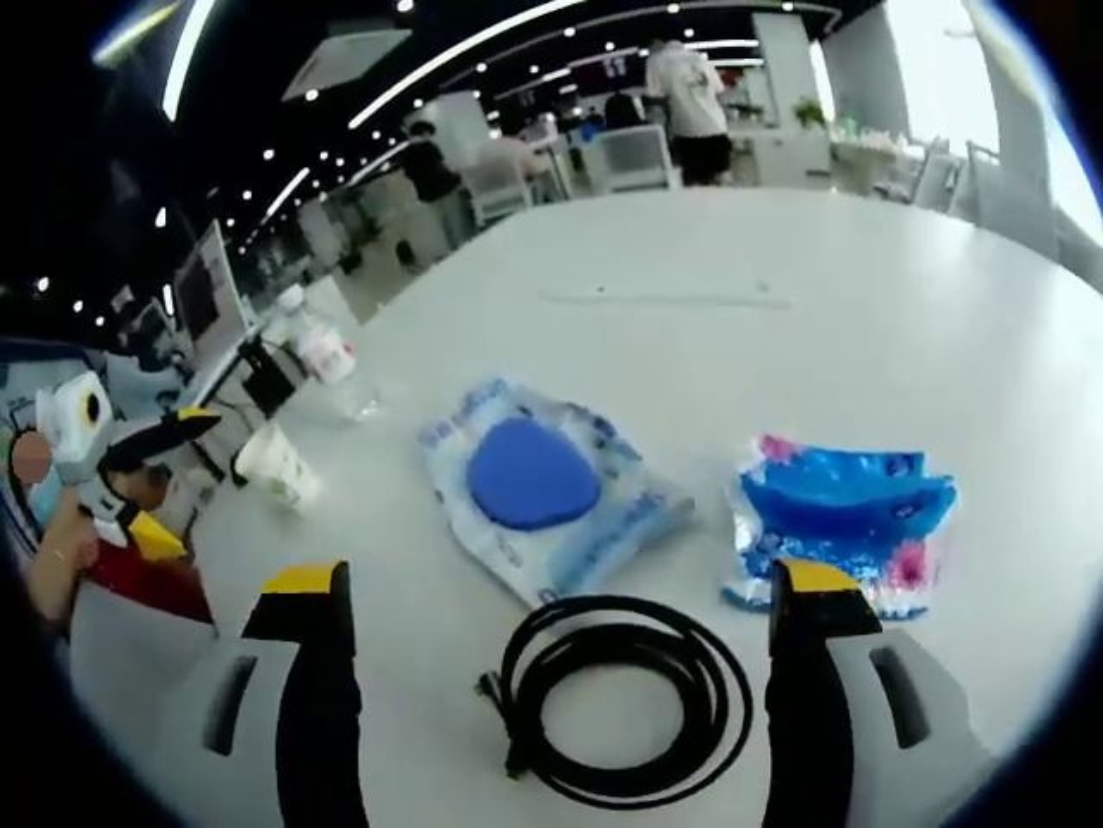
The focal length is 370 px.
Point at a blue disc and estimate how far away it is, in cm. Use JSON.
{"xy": [540, 485], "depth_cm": 23.5}
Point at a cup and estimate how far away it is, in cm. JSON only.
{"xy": [278, 463], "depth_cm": 27.2}
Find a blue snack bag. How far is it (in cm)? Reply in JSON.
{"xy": [840, 518], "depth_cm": 13.9}
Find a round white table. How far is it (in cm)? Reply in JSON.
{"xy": [826, 292], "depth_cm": 31.5}
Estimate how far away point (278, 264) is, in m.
3.449
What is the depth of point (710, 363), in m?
0.291
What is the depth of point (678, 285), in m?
0.401
